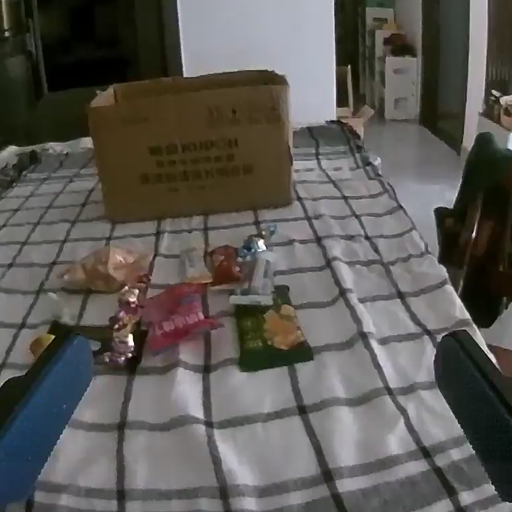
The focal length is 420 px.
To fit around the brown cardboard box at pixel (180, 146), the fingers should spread 226 millimetres.
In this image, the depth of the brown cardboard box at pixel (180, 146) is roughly 458 millimetres.
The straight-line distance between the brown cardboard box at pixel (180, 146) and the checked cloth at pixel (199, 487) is 352 millimetres.
